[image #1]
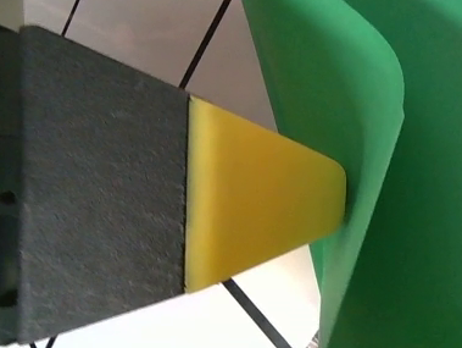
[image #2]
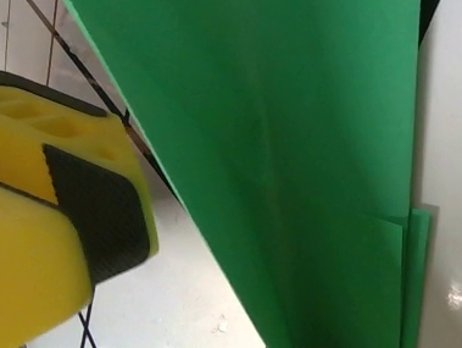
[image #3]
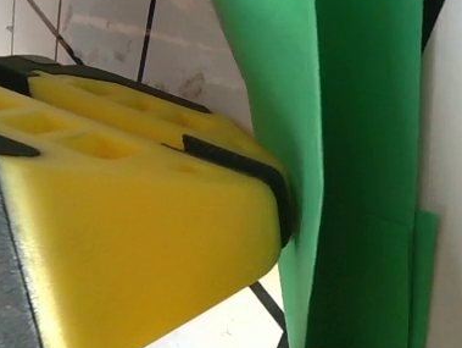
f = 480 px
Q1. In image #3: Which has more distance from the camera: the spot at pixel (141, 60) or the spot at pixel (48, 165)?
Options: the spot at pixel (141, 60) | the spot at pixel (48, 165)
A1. the spot at pixel (141, 60)

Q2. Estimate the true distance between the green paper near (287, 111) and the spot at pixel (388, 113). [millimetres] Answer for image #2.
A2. 19 millimeters

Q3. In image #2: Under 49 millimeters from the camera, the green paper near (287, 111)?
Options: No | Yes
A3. No

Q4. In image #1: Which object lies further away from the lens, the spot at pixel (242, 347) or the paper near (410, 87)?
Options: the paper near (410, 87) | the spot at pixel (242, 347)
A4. the spot at pixel (242, 347)

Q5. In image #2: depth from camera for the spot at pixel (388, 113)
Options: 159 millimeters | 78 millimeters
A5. 78 millimeters

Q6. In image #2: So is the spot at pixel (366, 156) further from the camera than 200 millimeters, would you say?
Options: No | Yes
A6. No

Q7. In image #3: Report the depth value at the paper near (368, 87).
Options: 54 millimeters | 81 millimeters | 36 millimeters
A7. 81 millimeters

